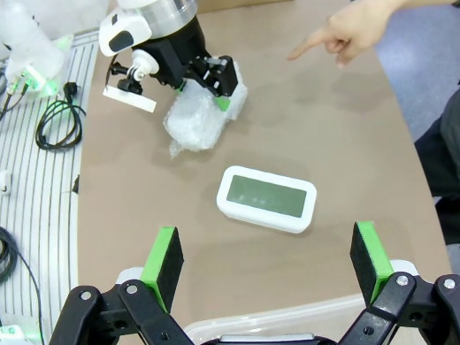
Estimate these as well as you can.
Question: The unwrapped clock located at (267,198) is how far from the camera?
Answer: Looks like 0.443 m.

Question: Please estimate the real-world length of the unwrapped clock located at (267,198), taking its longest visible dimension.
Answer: close to 0.136 m

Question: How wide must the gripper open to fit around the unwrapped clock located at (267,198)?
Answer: It's about 0.075 m across.

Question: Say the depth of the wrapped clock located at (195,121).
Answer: About 0.468 m.

